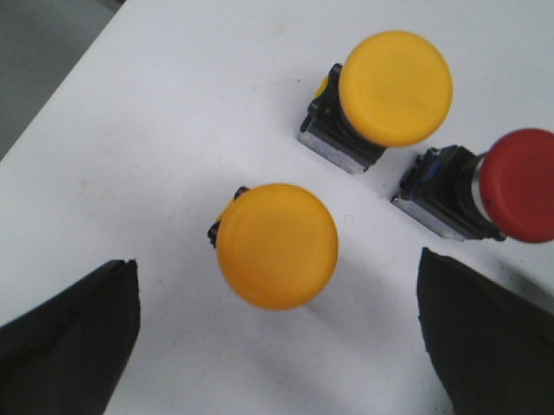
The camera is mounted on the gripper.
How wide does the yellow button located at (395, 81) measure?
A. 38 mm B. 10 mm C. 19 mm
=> A
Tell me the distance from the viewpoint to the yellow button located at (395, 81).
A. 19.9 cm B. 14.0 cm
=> B
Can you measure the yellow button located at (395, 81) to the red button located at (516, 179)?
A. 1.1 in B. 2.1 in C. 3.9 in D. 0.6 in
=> B
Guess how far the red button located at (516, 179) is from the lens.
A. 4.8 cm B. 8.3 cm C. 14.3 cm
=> C
